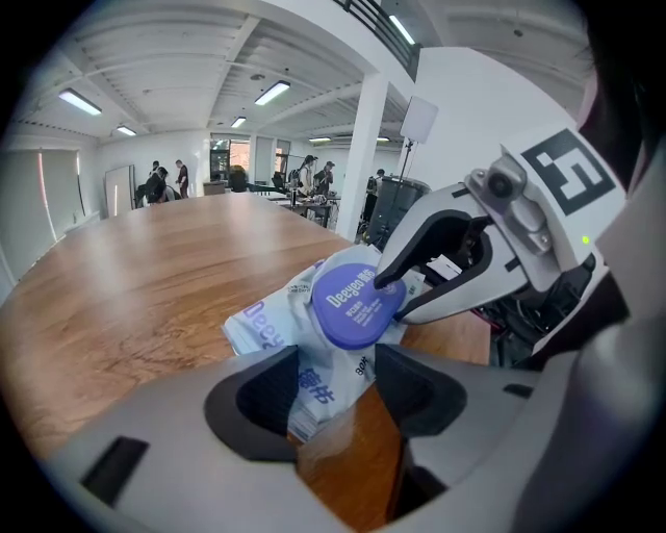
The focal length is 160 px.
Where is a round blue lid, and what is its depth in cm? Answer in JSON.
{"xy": [355, 313], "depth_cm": 12.0}
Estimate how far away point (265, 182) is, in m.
4.540
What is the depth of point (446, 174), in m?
1.751
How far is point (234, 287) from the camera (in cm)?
15.5
